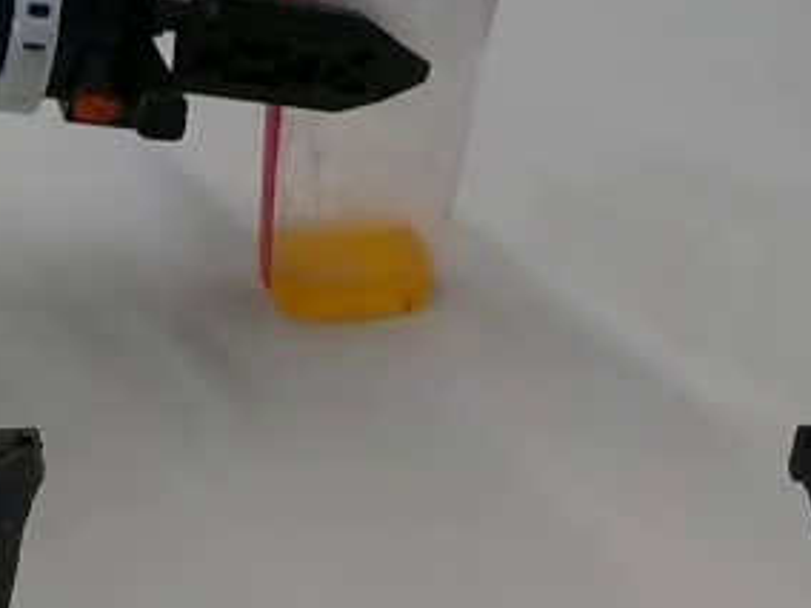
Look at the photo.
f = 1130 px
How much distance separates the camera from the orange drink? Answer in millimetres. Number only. 368
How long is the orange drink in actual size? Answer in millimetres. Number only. 54
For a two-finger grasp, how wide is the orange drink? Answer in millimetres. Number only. 32
